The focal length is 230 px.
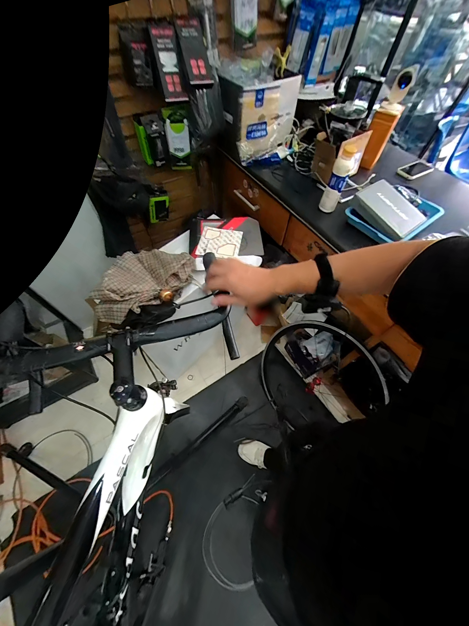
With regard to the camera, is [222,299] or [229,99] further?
[229,99]

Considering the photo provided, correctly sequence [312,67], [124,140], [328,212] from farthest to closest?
[312,67] > [124,140] > [328,212]

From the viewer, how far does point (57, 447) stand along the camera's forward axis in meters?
1.24

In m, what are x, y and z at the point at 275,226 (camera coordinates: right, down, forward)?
(0.194, -0.412, 1.097)

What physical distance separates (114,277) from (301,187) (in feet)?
2.79

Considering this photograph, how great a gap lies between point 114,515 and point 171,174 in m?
1.32

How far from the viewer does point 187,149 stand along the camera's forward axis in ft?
3.63

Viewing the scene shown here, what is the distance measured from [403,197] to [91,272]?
1.57 metres

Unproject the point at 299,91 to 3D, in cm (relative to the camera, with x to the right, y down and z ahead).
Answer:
(30.7, -105.1, 108.8)

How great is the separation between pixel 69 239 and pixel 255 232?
3.191 feet

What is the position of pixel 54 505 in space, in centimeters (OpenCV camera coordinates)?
(-81.0, 86.8, 103.1)

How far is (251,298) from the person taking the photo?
429 millimetres

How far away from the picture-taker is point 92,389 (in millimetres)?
1371

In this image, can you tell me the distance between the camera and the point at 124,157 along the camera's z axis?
104.1 cm

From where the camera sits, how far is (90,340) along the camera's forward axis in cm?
41.4

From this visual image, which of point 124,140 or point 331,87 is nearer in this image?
point 124,140

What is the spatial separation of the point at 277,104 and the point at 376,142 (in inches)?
18.79

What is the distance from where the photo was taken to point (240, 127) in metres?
1.01

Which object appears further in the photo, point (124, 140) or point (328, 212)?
point (124, 140)

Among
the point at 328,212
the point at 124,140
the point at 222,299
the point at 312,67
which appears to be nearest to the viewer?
the point at 222,299

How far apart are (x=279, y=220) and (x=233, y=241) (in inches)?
9.36

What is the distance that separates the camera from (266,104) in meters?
0.97

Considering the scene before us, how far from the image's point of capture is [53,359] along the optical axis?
399 mm
